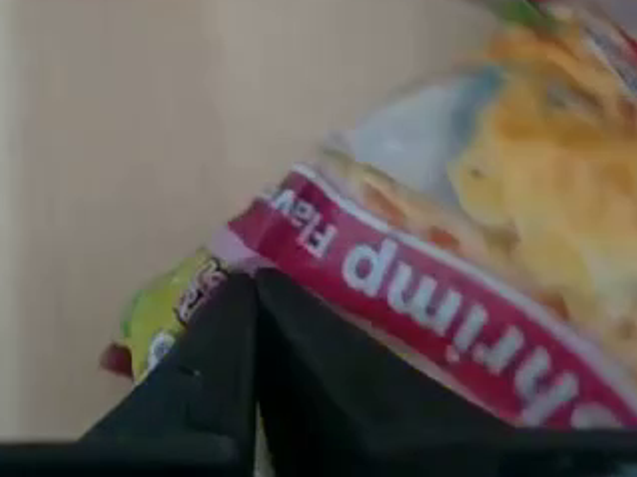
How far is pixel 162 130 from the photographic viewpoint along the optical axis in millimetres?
123

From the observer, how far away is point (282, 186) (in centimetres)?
10.7

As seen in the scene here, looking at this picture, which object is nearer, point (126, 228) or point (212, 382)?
point (212, 382)

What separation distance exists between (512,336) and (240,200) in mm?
52

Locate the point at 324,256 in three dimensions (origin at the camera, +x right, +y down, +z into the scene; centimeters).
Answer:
(0.0, 0.3, 10.4)

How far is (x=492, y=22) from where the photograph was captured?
0.131 metres

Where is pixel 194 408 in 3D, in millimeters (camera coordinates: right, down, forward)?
(-12, 16, 63)

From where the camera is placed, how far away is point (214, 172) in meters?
0.123

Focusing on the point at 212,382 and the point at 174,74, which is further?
the point at 174,74

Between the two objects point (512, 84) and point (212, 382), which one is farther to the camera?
point (512, 84)

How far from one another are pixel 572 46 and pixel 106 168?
0.277 ft

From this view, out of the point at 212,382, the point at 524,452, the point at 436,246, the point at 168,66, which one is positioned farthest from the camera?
the point at 168,66

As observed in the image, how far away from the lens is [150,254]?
0.119m

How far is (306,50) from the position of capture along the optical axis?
128 mm

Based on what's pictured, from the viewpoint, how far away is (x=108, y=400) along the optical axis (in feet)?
0.373

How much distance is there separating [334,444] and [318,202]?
0.044 m

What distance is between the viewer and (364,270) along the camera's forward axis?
0.103 meters

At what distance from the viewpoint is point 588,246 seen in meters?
0.106

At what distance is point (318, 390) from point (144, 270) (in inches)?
2.23

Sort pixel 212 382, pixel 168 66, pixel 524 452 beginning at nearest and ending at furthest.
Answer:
pixel 524 452 < pixel 212 382 < pixel 168 66

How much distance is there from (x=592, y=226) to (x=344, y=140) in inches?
1.53

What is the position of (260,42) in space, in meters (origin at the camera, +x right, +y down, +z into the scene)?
(-0.012, -0.039, 0.127)

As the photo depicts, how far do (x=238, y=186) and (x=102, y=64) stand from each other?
1.47 inches
